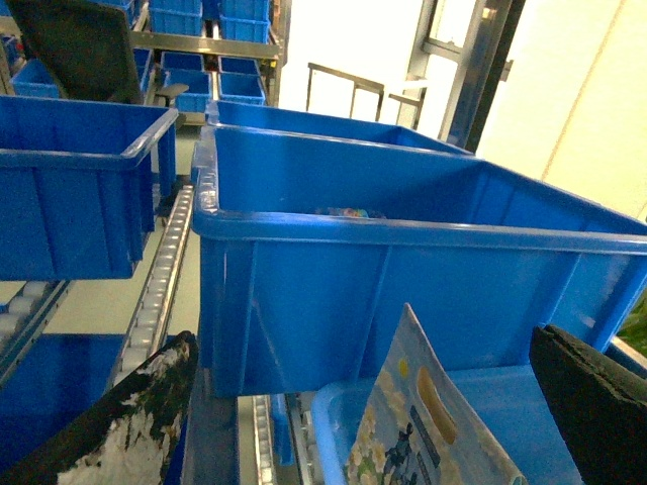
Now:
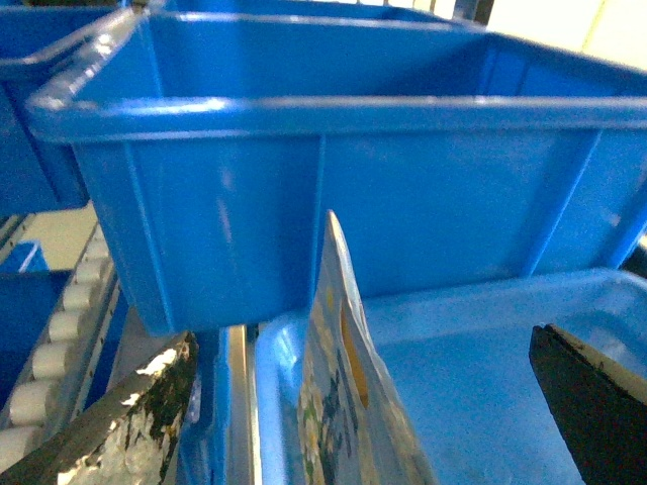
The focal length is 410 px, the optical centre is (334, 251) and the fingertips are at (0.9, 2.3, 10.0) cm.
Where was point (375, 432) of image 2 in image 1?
[465, 457]
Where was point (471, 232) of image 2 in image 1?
[483, 326]
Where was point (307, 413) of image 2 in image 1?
[362, 469]
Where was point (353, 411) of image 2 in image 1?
[433, 450]
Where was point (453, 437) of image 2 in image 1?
out of view
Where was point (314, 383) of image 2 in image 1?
[375, 439]
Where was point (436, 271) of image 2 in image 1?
[454, 356]
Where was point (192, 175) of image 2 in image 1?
[292, 268]
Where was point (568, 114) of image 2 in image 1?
[561, 241]
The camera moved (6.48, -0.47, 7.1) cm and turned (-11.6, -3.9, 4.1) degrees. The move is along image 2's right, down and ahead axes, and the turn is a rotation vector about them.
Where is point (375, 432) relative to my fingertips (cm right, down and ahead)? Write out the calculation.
Match in image 1: (465, 457)
Lens distortion: small
Corrected for the turn = (465, 457) rotated by (11.6, 3.9, -4.1) degrees = (496, 355)
Parallax in x = 496 - 375 = 121 px
Pixels from centre = 496 - 334 = 162 px
Depth = (focal length × move right - pixels from centre × move ahead) / parallax = (410 × 6.48 - 162 × 7.1) / 121 = (2656.8 - 1150.2) / 121 = 1506.6 / 121 = 12.5 cm
Right of the camera = (x - centre x) × depth / focal length = (375 - 334) × 12.5 / 410 = 1.2 cm
Down from the camera = (y - centre y) × depth / focal length = (432 - 251) × 12.5 / 410 = 5.5 cm
From the fingertips = (right, down, depth) - fingertips = (1.2, 5.5, 12.5) - (0.9, 2.3, 10.0) = (0.3, 3.2, 2.5) cm
Is that point where the fingertips would close? no
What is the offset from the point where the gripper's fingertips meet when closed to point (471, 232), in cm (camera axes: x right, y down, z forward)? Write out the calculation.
Match in image 1: (483, 326)
Lens distortion: small
Corrected for the turn = (483, 326) rotated by (11.6, 3.9, -4.1) degrees = (515, 231)
Parallax in x = 515 - 471 = 44 px
Pixels from centre = 515 - 334 = 181 px
Depth = (focal length × move right - pixels from centre × move ahead) / parallax = (410 × 6.48 - 181 × 7.1) / 44 = (2656.8 - 1285.1) / 44 = 1371.7 / 44 = 31.2 cm
Right of the camera = (x - centre x) × depth / focal length = (471 - 334) × 31.2 / 410 = 10.4 cm
Down from the camera = (y - centre y) × depth / focal length = (232 - 251) × 31.2 / 410 = -1.4 cm
From the fingertips = (right, down, depth) - fingertips = (10.4, -1.4, 31.2) - (0.9, 2.3, 10.0) = (9.5, -3.7, 21.2) cm
Is that point where the fingertips would close? no
